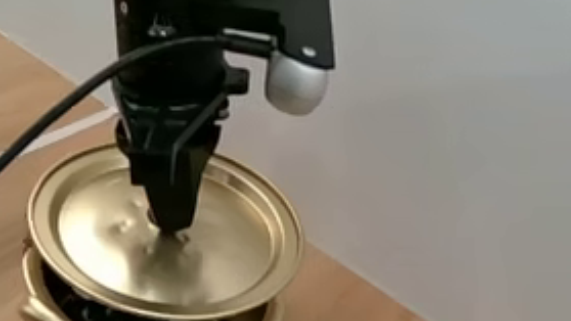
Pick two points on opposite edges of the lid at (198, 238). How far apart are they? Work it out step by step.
Physical size ≈ 16.7 cm
Opposite edges: (29, 222), (300, 248)
Size in the image = √((300 - 29)² + (248 - 222)²) = 272 px
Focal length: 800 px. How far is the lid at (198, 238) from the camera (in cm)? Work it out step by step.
Distance from the camera = focal length × physical size / size in the image = 800 × 16.7 / 272 = 49.1 cm
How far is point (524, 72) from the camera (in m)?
0.536
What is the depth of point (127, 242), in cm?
47.5
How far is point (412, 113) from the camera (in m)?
0.594
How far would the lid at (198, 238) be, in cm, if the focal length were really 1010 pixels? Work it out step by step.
Distance from the camera = focal length × physical size / size in the image = 1010 × 16.7 / 272 = 62.0 cm
